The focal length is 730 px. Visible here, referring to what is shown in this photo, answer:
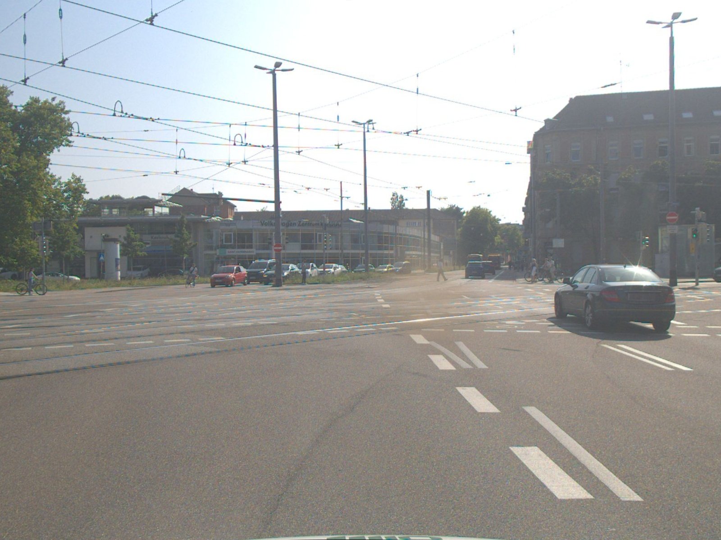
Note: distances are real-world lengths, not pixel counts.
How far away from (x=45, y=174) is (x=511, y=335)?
58.4 meters

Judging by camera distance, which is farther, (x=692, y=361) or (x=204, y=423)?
(x=692, y=361)

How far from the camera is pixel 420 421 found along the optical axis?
24.1ft

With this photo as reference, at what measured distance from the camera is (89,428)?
6821mm

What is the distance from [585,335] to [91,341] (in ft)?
33.3

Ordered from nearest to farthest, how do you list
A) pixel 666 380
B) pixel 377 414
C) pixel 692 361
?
1. pixel 377 414
2. pixel 666 380
3. pixel 692 361

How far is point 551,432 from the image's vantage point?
7.05 meters

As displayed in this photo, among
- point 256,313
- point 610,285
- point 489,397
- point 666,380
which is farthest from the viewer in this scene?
point 256,313

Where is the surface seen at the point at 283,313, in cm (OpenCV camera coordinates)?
(-230, 125, 2174)

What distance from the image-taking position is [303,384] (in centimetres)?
931

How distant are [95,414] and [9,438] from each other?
115 centimetres

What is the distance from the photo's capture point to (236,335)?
1532 cm

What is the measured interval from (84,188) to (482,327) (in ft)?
203

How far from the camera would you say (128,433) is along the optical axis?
6.61 meters

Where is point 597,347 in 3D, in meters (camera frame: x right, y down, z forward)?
(4.32, 1.35, 13.36)

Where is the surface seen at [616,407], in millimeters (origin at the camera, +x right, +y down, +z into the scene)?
(2810, 1441, 8062)

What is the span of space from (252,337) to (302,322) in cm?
324

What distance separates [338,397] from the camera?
27.7 ft

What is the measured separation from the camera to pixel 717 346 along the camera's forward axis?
44.5 ft

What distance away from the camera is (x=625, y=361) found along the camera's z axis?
1145cm

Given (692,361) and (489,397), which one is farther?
(692,361)

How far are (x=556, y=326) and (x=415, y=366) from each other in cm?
706
